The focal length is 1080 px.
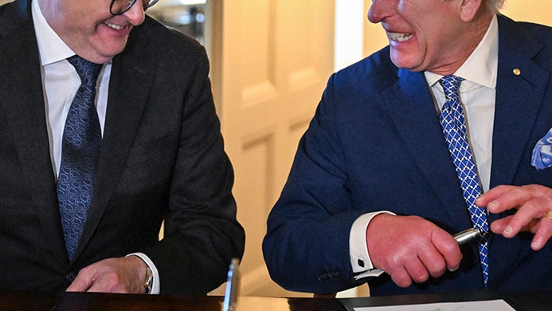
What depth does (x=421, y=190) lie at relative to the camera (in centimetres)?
196

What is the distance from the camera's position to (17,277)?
2007 millimetres

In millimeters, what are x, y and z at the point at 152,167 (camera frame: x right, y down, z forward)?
(-233, 22, 2032)

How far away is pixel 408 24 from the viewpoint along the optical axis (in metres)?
1.99

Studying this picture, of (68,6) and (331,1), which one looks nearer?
(68,6)

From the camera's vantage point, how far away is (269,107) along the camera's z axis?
3.67 m

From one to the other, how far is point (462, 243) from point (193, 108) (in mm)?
637

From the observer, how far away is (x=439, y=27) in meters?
1.98

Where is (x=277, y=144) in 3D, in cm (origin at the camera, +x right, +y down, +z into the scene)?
(1, -4, 377)

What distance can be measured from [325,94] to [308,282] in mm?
372

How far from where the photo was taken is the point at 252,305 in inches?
62.0

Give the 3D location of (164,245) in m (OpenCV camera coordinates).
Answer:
(-0.20, 0.16, 1.96)

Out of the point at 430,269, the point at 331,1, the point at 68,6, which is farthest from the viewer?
the point at 331,1

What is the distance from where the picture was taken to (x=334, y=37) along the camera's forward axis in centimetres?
402

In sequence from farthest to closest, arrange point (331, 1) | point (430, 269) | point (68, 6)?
point (331, 1) → point (68, 6) → point (430, 269)

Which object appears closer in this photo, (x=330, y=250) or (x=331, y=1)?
(x=330, y=250)

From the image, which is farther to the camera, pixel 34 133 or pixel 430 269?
pixel 34 133

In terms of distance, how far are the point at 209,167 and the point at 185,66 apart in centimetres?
20

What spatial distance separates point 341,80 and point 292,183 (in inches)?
8.9

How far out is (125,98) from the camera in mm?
2026

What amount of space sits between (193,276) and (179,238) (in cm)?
8

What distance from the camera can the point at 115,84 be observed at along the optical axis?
6.66ft

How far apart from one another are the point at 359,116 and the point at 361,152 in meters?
0.07
